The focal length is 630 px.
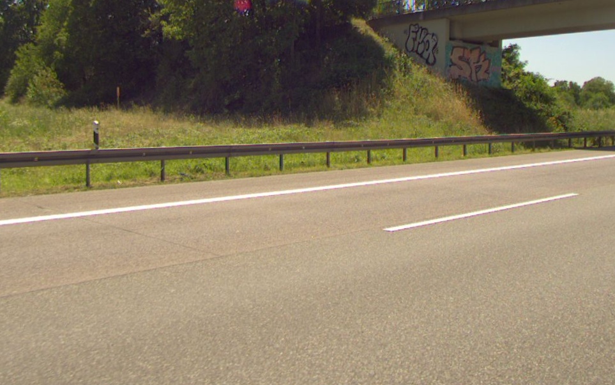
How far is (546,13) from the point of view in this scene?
3556cm

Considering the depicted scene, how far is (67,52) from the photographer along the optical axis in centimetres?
5399

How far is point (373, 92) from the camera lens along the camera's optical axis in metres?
34.9

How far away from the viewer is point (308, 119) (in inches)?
1299

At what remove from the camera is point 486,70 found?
41.2 metres

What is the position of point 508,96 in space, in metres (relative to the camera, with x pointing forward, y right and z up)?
(39.83, 12.11, 5.67)

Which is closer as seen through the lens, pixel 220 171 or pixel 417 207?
pixel 417 207

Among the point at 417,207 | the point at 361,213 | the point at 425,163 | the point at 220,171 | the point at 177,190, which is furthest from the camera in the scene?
the point at 425,163

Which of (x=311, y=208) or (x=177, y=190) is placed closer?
(x=311, y=208)

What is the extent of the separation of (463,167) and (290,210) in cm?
934

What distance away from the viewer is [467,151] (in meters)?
25.2

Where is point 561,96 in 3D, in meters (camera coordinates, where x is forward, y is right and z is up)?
(44.40, 16.92, 6.30)

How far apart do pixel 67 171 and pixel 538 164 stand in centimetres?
1343

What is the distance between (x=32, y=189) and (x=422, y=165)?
1114 cm

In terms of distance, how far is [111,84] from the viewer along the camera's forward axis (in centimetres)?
5515

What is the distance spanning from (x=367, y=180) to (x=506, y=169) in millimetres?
5058

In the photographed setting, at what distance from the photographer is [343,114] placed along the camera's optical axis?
108 ft

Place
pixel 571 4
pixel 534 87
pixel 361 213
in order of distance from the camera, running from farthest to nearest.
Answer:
pixel 534 87, pixel 571 4, pixel 361 213

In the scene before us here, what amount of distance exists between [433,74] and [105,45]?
2956cm

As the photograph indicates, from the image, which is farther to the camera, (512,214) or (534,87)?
(534,87)

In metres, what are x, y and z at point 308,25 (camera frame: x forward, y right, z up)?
(44.05, 0.05, 11.28)

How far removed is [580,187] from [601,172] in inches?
151

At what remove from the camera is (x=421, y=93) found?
114 feet
